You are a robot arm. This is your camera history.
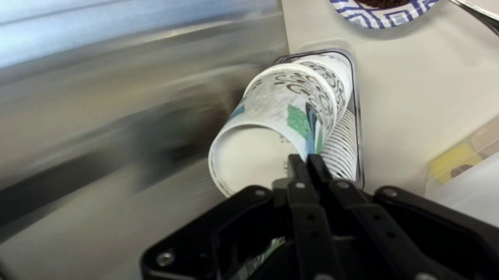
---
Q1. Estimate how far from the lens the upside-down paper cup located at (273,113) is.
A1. It's 0.18 m away.

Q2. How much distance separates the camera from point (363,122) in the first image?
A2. The depth is 0.48 m.

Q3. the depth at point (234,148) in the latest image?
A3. It's roughly 0.18 m from the lens.

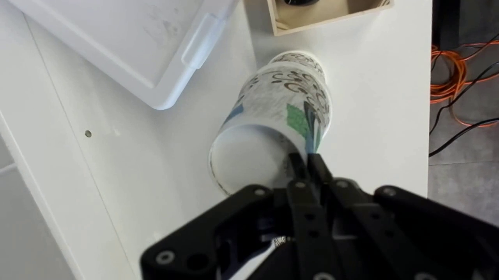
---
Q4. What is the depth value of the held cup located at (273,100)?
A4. That's 0.19 m.

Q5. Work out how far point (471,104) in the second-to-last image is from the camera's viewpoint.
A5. Roughly 0.41 m.

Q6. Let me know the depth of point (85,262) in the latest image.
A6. Maybe 0.53 m.

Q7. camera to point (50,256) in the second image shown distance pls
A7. 0.49 m, roughly.

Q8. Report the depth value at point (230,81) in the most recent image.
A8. Depth: 0.43 m.

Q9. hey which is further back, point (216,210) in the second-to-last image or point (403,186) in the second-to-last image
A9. Looks like point (403,186) in the second-to-last image.

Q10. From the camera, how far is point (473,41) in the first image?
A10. Estimated at 0.37 m.

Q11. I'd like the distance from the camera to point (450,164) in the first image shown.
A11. Point (450,164) in the first image shown sits about 0.43 m away.

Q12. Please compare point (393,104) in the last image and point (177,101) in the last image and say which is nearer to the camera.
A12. Looks like point (393,104) in the last image.

